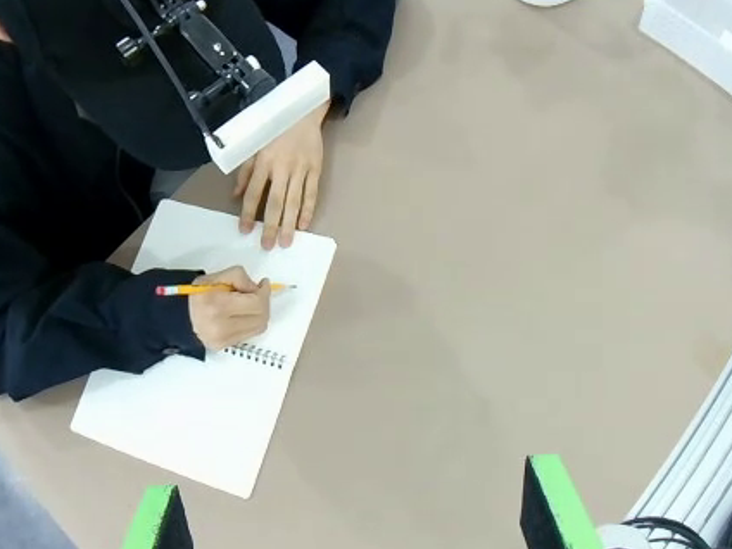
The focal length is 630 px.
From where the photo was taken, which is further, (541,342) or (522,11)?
(522,11)

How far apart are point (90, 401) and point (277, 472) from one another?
0.214m

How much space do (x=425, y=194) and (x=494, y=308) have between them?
14.4 centimetres

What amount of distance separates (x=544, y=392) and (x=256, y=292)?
29.9 centimetres

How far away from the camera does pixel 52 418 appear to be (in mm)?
601

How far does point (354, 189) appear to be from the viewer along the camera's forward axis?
2.218ft

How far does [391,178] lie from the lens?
0.680 m

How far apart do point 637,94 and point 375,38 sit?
1.086ft

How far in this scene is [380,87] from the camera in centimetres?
72.2

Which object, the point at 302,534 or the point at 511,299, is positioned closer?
the point at 302,534

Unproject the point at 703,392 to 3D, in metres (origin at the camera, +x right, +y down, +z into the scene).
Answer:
(0.359, 0.120, 0.589)

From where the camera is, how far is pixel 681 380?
59.4cm

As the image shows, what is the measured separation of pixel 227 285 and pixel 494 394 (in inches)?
11.01

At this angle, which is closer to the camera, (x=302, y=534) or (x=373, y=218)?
(x=302, y=534)

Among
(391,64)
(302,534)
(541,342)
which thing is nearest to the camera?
(302,534)

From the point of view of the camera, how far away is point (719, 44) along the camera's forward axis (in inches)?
25.76

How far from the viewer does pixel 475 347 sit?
614 mm

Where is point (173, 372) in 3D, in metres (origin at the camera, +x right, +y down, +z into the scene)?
(-0.196, 0.100, 0.613)

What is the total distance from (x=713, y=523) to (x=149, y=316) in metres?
0.717

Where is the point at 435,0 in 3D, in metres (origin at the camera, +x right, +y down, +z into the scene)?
(0.098, -0.358, 0.768)

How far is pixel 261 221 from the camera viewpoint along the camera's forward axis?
66.7 centimetres

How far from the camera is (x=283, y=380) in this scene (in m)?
0.608

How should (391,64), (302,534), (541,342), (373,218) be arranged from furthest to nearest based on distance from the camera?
(391,64) > (373,218) > (541,342) > (302,534)
